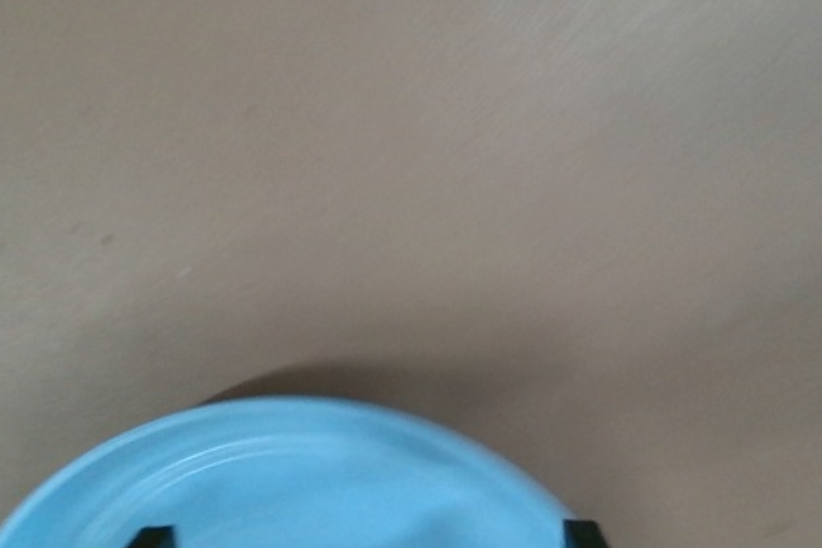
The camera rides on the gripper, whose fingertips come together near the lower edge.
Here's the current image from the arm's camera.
The approach-axis offset between the TCP and the blue plate near 377,507 is 0.040 m.
